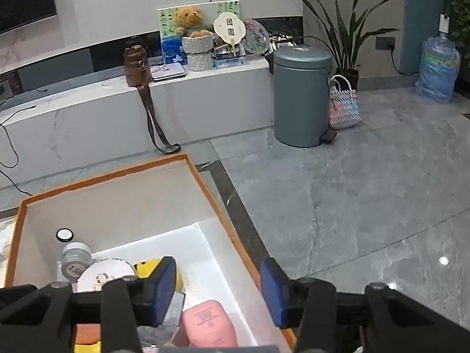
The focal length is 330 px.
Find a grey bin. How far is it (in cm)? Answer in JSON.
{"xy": [302, 68], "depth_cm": 117.3}
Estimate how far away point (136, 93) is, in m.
1.296
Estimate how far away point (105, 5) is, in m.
1.268
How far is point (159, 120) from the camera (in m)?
1.396
